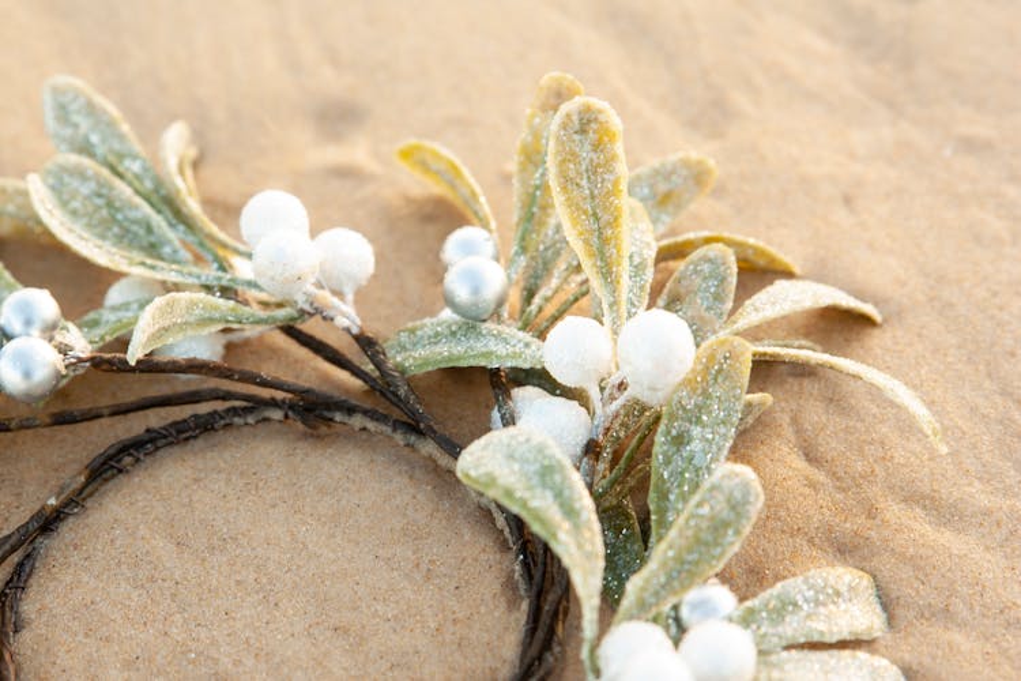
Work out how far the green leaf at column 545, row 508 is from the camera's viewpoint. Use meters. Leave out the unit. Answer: 0.225
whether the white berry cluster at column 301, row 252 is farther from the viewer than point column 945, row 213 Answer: Nope.
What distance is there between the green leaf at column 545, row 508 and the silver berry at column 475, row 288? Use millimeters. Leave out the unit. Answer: 56
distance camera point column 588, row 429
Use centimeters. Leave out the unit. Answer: 25.7
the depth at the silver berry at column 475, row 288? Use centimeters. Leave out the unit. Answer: 26.9
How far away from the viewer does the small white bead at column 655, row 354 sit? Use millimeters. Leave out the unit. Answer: 238
